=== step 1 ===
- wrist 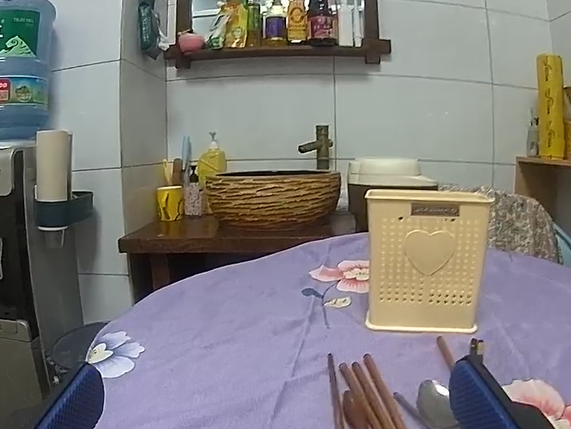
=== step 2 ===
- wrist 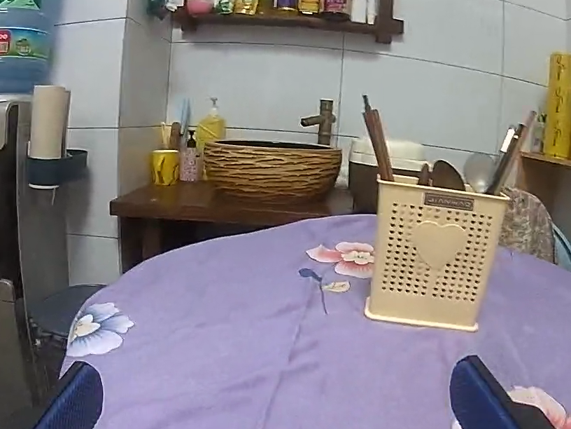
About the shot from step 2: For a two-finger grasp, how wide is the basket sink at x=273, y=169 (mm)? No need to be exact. The basket sink at x=273, y=169 measures 142mm across.
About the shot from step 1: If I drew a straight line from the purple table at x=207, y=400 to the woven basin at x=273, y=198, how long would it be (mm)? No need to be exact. Measured in 3D, the distance from the purple table at x=207, y=400 to the woven basin at x=273, y=198 is 750mm.
